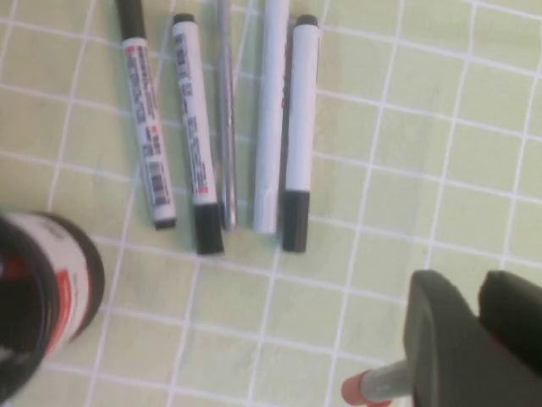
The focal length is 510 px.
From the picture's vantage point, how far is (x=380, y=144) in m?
0.33

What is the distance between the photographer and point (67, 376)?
1.026 feet

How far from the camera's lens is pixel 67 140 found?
0.32 m

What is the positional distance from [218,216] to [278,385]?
0.11 m

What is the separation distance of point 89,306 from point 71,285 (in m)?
0.04

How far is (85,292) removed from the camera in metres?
0.28

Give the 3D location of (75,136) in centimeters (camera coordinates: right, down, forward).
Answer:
(-11.6, -4.5, 31.6)

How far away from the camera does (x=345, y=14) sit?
12.93 inches

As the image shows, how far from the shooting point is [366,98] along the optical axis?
0.33 meters

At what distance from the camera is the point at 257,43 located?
0.33 metres

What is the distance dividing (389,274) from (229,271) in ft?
0.33

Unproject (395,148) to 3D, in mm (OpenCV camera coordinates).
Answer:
(83, -38, 327)

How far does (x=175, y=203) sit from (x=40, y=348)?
0.398 ft

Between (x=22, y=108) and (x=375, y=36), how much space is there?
0.23 meters

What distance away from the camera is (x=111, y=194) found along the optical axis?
0.32 m

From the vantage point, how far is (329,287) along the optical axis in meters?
0.32

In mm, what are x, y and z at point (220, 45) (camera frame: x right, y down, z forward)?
(-27, -101, 318)

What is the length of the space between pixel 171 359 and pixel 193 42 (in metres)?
0.19
